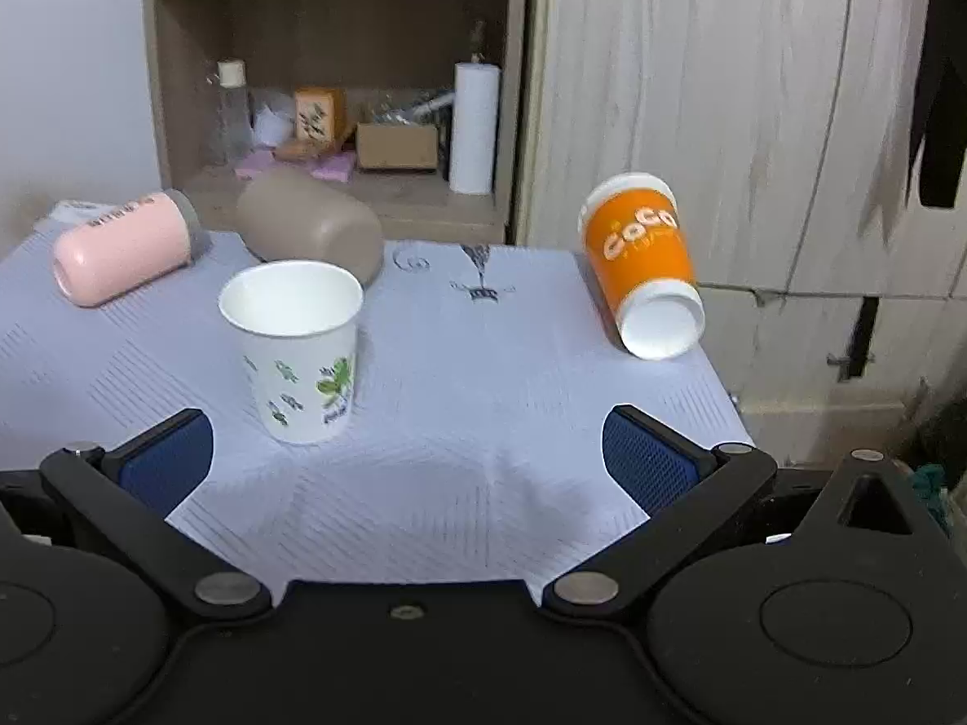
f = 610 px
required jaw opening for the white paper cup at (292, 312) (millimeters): 57
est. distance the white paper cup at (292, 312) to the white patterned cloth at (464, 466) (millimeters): 123
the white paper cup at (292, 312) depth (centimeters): 32
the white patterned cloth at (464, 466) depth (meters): 0.31
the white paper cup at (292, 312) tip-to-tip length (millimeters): 96
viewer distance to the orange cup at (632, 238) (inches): 16
